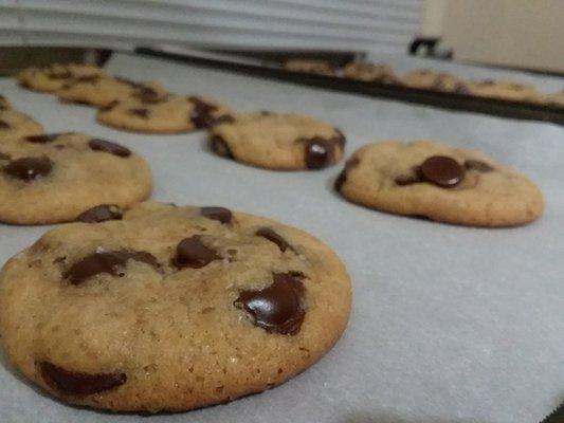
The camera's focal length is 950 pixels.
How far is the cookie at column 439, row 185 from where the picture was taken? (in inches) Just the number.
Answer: 12.4
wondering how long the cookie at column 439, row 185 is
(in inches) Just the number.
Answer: 2.7
